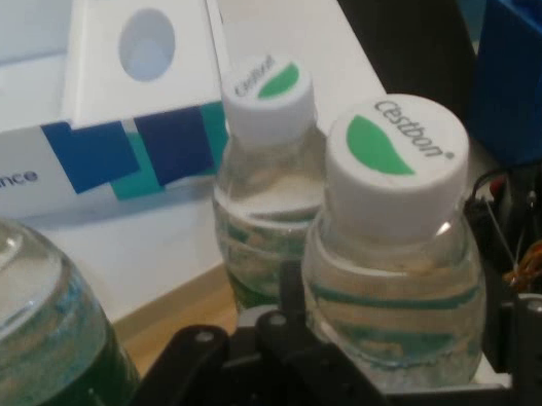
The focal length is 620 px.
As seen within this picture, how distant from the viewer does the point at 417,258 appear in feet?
0.49

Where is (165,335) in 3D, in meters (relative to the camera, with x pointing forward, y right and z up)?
(0.372, -0.063, -0.079)

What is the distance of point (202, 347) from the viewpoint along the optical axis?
13.2 cm

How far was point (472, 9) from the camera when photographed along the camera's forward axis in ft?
4.40

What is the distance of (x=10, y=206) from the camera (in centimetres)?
42.5

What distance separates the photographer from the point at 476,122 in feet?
3.83

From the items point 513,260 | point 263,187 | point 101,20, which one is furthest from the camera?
point 513,260

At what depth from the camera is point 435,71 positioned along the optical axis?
1190 millimetres

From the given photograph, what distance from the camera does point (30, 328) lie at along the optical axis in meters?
0.22

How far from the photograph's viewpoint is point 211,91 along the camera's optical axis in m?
0.39

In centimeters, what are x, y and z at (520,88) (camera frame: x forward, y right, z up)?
(100.2, 40.2, 18.4)

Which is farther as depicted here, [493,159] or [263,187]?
[493,159]

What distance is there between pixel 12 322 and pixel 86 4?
326 millimetres

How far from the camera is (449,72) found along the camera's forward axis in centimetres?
119.6

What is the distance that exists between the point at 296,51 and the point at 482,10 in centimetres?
96.9

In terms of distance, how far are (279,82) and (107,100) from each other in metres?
0.22

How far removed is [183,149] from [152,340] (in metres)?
0.12

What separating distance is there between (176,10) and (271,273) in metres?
0.28

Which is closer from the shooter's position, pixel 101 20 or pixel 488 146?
pixel 101 20

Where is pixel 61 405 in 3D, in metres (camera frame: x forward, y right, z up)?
(0.241, -0.080, -0.077)

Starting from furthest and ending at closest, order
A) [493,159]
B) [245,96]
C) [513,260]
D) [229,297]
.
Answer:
1. [493,159]
2. [513,260]
3. [229,297]
4. [245,96]

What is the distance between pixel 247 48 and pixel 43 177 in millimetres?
223

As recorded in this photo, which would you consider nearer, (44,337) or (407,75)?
(44,337)
